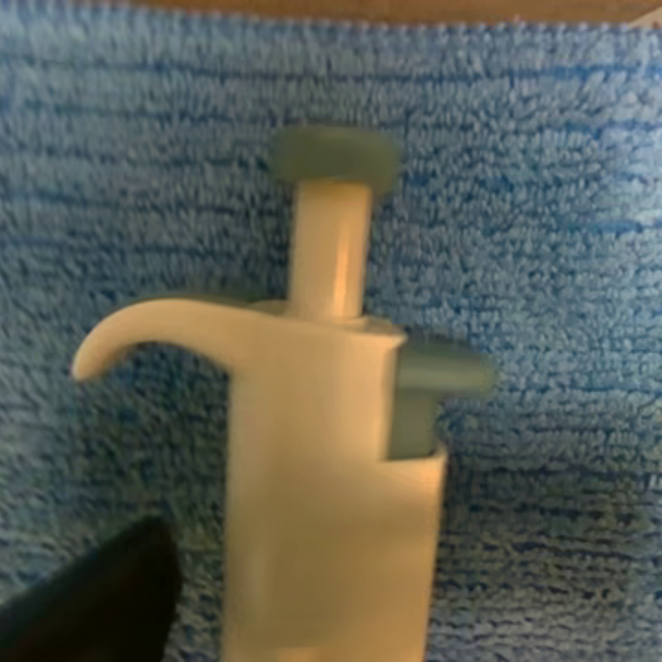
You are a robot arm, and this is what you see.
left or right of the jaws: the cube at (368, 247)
I don't see a cube.
Give the pixel coordinates of the pipette.
(330, 480)
how much distance between gripper fingers and the blue cloth at (624, 276)
Around 0.057 m to the blue cloth at (624, 276).
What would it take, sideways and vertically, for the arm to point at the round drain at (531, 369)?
I don't see a round drain.
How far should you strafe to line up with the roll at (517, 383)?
I can't find the roll in this picture.
